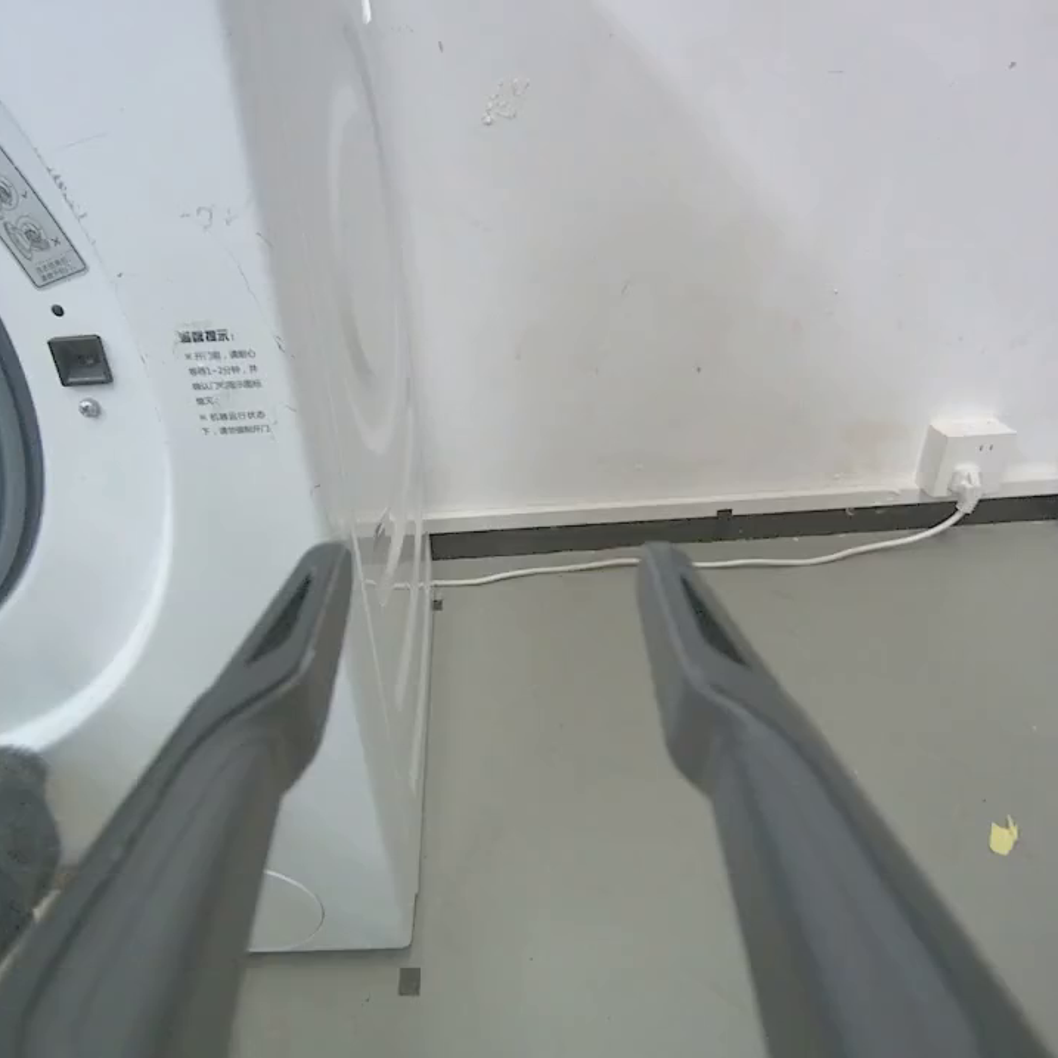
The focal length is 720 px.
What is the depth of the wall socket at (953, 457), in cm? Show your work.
True size ≈ 10.6 cm
Opposite edges: (921, 457), (1010, 457)
Apparent size = 1010 - 921 = 89 px
Distance from the camera = focal length · true size / apparent size = 720 · 10.6 / 89 = 85.8 cm
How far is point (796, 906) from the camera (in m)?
0.062
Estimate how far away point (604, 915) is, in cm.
57.4
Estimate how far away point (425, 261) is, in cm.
80.1
